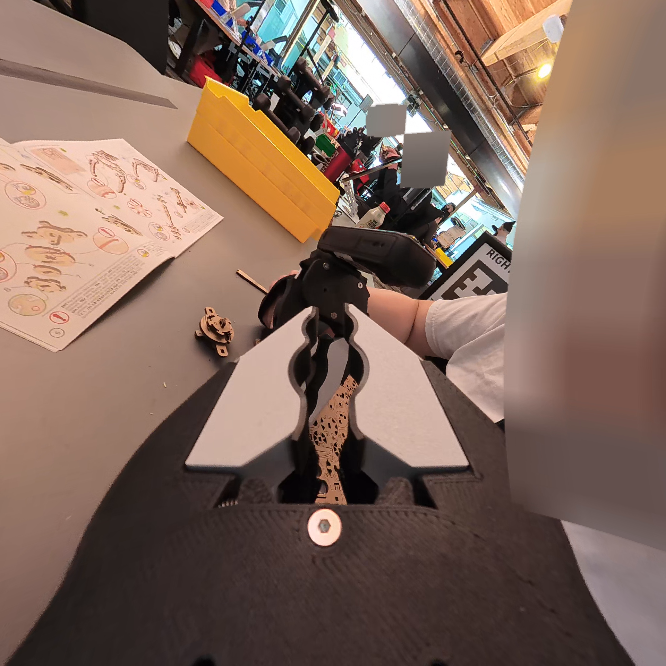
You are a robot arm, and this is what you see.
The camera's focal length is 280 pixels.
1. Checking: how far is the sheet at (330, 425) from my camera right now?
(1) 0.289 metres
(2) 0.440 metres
1
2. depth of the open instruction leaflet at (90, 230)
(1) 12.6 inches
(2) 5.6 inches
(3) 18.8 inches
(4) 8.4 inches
4
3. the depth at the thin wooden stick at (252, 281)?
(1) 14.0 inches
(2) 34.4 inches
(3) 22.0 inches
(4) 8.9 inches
1
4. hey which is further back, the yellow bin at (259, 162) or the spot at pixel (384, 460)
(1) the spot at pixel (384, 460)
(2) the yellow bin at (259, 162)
2
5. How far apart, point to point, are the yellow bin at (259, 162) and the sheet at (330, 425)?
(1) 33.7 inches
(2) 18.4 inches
2
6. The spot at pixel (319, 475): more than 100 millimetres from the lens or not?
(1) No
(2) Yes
2
